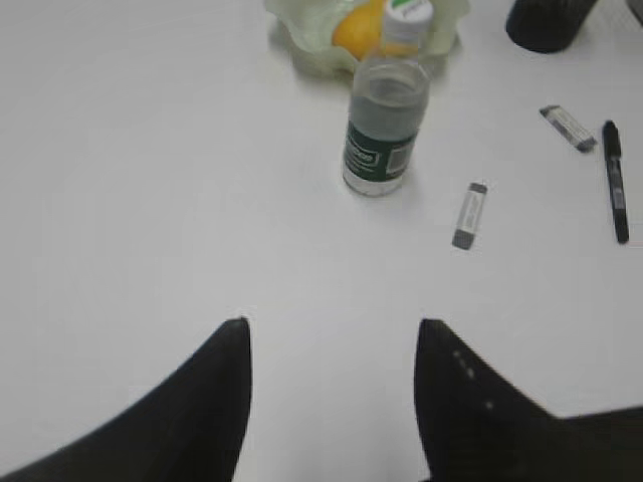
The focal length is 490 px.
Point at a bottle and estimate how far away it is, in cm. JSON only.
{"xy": [389, 97], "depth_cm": 34.6}
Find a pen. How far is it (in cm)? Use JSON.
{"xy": [610, 133], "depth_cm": 48.1}
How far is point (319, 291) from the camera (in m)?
0.388
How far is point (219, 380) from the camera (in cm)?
9.0
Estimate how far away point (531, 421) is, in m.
0.076
